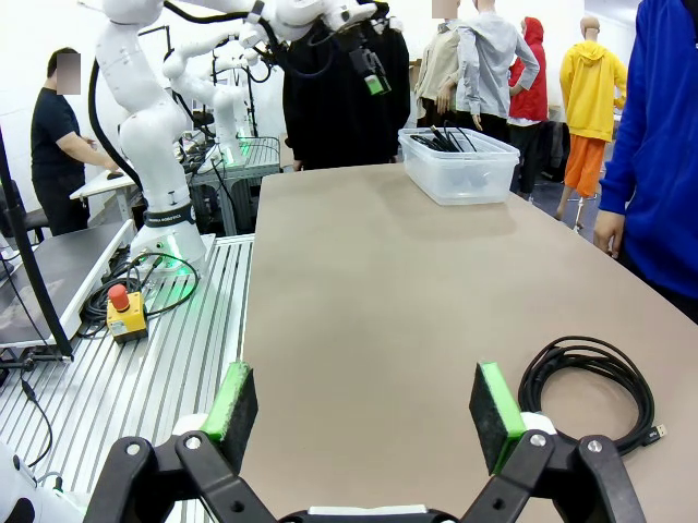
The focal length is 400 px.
Operator: From this vantage point, how far off is the coil located at (x=589, y=376)?
Robot: roughly 0.354 m
Operator: Could you check which is nearer to the camera, the surface at (x=456, y=214) or the surface at (x=689, y=240)?
Robot: the surface at (x=689, y=240)
Operator: Along the viewing direction, how far away is the surface at (x=209, y=333)?
Robot: roughly 0.701 m
Operator: Work out how far the surface at (x=353, y=427) is from the camera's viewpoint.
Robot: roughly 0.332 m
Operator: How far is the surface at (x=456, y=214) from the coil located at (x=589, y=376)?
Robot: roughly 0.473 m
Operator: Give the depth of the surface at (x=220, y=99) relative to the camera.
Robot: roughly 1.831 m
Operator: what depth is the surface at (x=332, y=218) at
Robot: roughly 0.768 m
